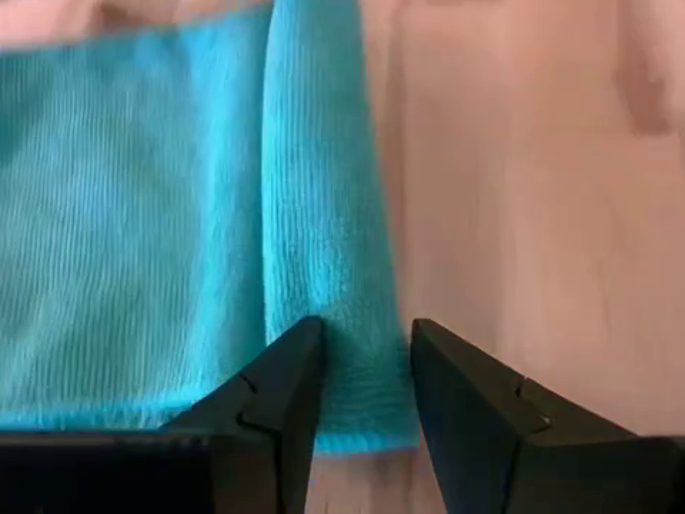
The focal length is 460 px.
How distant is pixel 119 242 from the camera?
5.50 inches

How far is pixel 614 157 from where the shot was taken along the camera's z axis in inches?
5.93

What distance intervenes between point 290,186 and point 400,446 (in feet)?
0.224

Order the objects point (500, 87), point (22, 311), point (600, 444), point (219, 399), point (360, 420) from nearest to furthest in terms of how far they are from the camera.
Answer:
point (600, 444)
point (219, 399)
point (360, 420)
point (22, 311)
point (500, 87)

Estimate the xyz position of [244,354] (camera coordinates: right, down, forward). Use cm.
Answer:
(-2.6, 2.6, 12.1)

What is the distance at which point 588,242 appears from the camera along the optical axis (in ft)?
0.453

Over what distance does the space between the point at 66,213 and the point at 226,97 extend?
6.3 centimetres

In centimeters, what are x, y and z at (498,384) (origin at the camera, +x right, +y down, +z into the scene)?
(2.4, 2.0, 7.3)

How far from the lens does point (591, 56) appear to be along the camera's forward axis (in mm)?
171

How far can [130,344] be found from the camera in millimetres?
128

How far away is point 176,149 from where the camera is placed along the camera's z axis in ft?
0.496

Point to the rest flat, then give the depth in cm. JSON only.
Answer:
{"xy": [87, 243], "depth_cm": 14.0}

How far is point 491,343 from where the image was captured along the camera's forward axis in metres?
0.126

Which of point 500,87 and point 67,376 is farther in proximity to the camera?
point 500,87

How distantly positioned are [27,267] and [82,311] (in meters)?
0.026

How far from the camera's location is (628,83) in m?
0.164

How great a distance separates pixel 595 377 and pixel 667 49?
0.128 m

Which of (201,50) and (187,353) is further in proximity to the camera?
(201,50)

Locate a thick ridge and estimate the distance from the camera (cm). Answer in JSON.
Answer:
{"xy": [321, 187], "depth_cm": 11.7}
